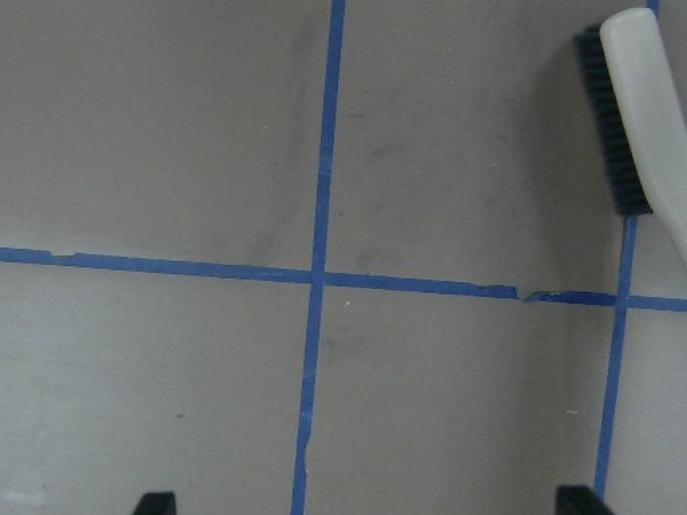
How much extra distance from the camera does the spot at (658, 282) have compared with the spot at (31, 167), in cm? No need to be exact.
Just about 7cm.
